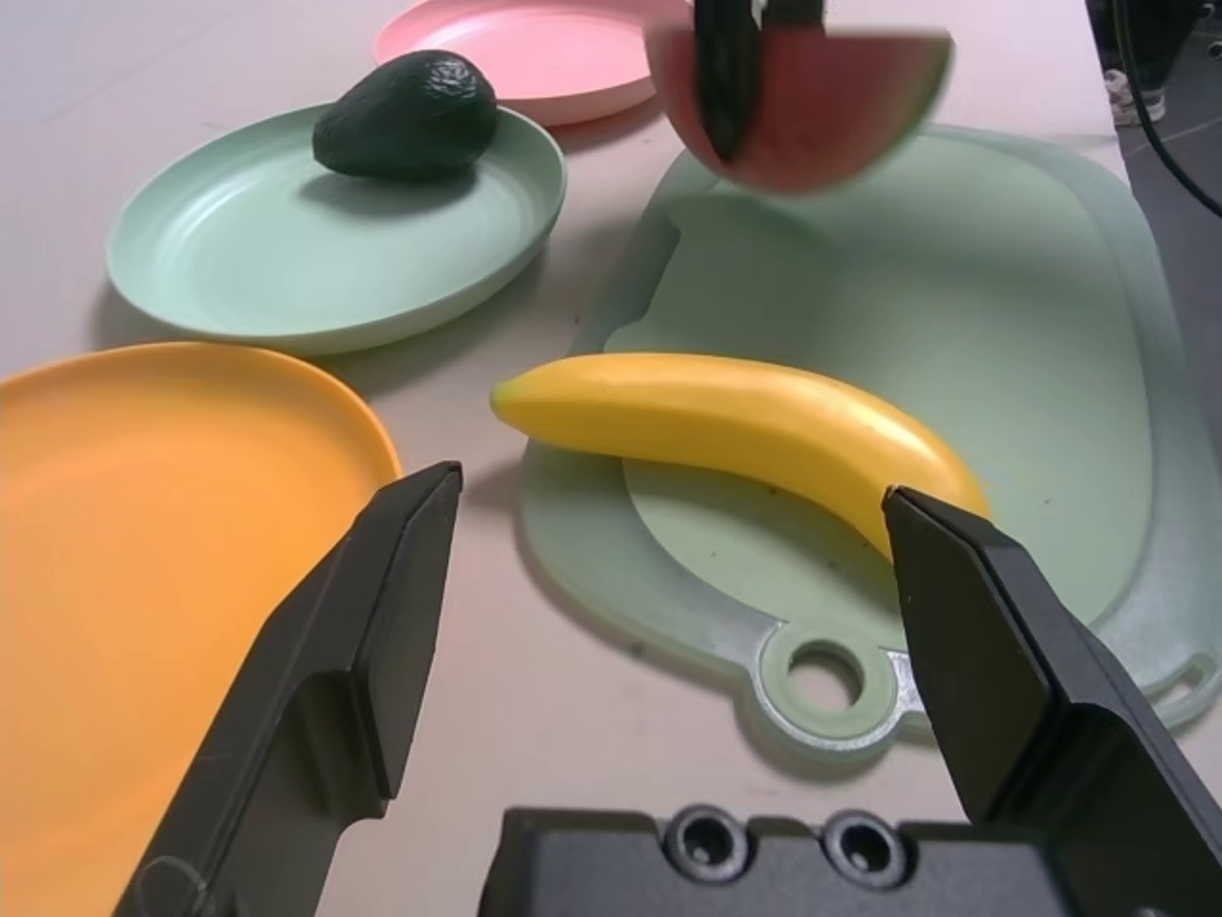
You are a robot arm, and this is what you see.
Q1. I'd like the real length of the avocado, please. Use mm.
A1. ~85mm

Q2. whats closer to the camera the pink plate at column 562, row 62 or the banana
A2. the banana

